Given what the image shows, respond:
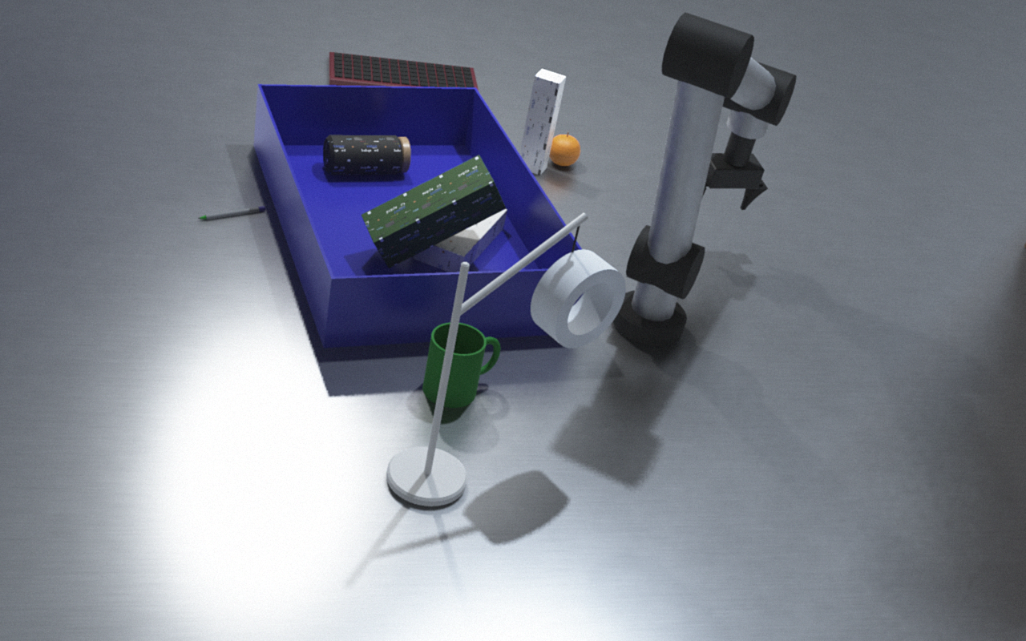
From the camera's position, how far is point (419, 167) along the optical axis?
233.5 centimetres

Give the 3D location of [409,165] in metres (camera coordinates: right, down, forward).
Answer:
(-0.181, -0.273, 2.273)

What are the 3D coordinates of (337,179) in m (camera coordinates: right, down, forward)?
(-0.306, -0.245, 2.246)

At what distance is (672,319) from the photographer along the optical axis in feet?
6.589

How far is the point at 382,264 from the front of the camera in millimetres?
2053

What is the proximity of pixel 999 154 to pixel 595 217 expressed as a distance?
3.591 feet

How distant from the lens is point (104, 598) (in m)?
1.415

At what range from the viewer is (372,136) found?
225.3 centimetres

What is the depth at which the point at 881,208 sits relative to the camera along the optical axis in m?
2.530

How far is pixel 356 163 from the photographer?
7.314ft

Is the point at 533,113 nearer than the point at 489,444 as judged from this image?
No

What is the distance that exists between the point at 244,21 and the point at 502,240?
929 millimetres

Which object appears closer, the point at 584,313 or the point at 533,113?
the point at 584,313

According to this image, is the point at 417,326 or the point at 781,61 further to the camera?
the point at 781,61

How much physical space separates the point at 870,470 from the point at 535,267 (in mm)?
630

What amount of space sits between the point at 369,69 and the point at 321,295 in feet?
2.930

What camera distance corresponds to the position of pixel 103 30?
257.8 cm
